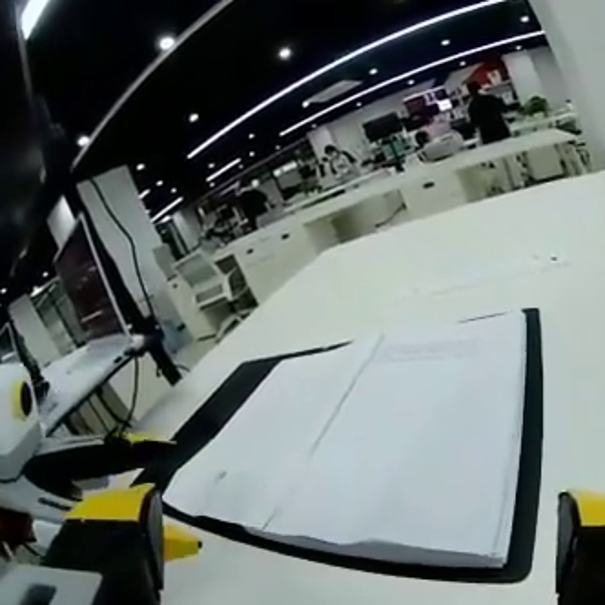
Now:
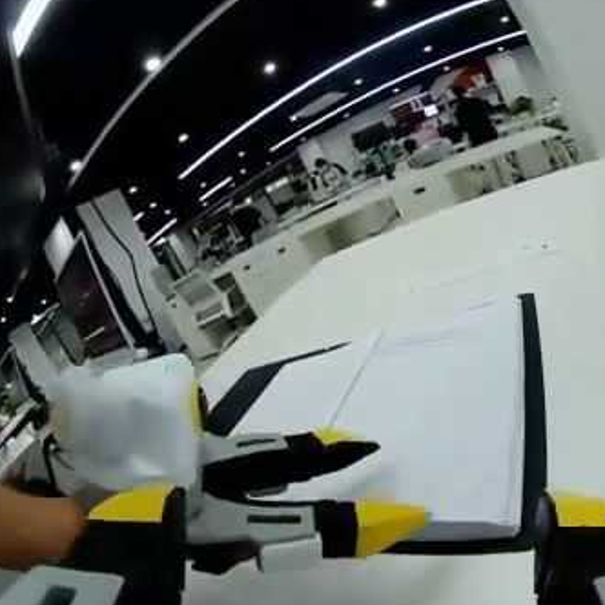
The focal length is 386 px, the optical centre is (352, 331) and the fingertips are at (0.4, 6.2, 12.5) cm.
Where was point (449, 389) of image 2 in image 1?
[447, 403]
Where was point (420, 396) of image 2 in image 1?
[417, 408]
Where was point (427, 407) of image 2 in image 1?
[424, 420]
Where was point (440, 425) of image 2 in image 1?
[435, 441]
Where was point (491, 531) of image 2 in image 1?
[478, 560]
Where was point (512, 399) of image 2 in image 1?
[510, 419]
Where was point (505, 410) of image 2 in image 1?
[502, 430]
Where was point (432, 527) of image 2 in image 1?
[421, 552]
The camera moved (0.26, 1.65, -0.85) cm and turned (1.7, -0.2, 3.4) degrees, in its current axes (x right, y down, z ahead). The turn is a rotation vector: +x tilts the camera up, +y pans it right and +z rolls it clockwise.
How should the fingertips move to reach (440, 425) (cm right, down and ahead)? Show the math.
Match in image 1: (435, 441)
Lens distortion: too large to triangulate
Depth by eye ≈ 29.4 cm
Right of the camera ≈ 6.9 cm
Down from the camera ≈ 7.5 cm
Offset = (right, down, depth) - fingertips = (6.9, 7.5, 29.4) - (0.4, 6.2, 12.5) = (6.5, 1.3, 16.9) cm
Between the fingers? no
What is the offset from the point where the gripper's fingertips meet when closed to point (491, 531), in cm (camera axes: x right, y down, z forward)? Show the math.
Match in image 1: (478, 560)
Lens distortion: too large to triangulate
Depth by eye ≈ 19.3 cm
Right of the camera ≈ 8.1 cm
Down from the camera ≈ 11.7 cm
Offset = (right, down, depth) - fingertips = (8.1, 11.7, 19.3) - (0.4, 6.2, 12.5) = (7.7, 5.5, 6.8) cm
Between the fingers? no
